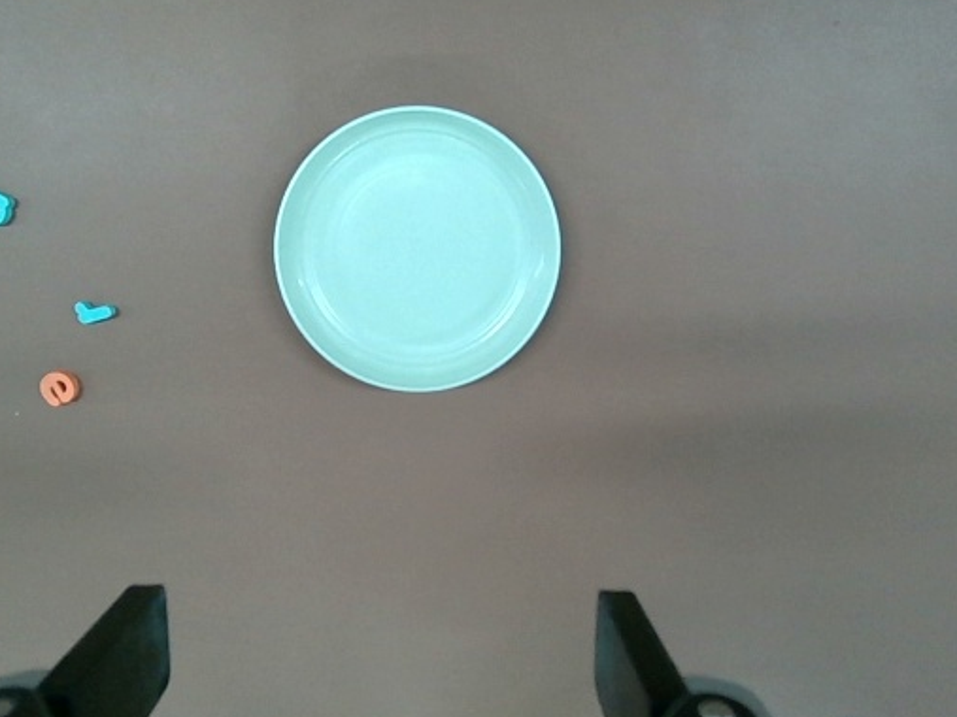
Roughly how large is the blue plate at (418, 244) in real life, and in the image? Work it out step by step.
Physical span ≈ 19.8 cm
Edge pixels: (289, 185), (544, 312)
Apparent span = √((544 − 289)² + (312 − 185)²) = 285 px
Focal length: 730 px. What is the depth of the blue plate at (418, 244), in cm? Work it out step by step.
Depth = focal length × physical span ÷ apparent span = 730 × 19.8 ÷ 285 = 50.7 cm
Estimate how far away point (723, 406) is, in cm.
55.4
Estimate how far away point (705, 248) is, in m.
0.531
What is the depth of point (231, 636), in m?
0.594
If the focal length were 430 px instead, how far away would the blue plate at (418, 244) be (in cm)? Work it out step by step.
Depth = focal length × physical span ÷ apparent span = 430 × 19.8 ÷ 285 = 29.9 cm
